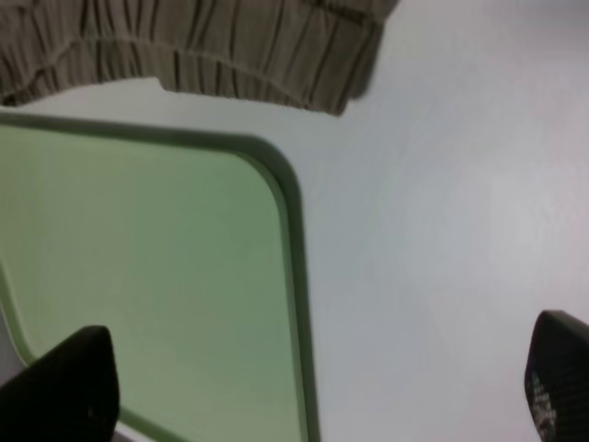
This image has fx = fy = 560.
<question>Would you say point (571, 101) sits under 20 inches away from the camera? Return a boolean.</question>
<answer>true</answer>
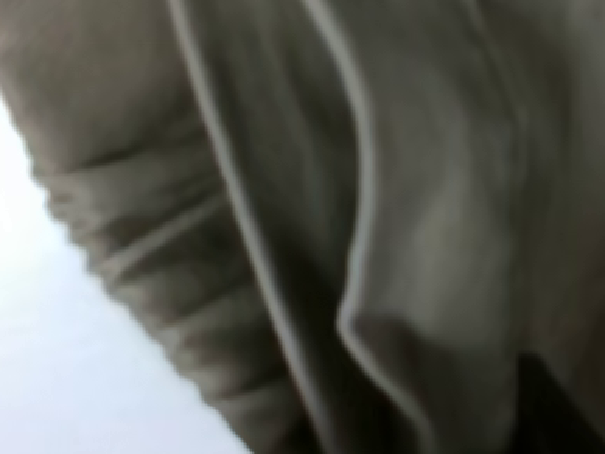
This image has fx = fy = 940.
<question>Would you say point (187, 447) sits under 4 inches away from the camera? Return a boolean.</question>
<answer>false</answer>
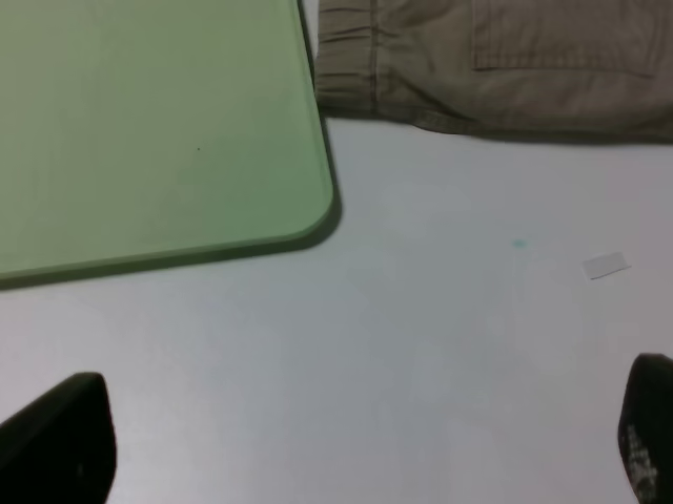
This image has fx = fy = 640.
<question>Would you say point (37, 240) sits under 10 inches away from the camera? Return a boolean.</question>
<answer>false</answer>
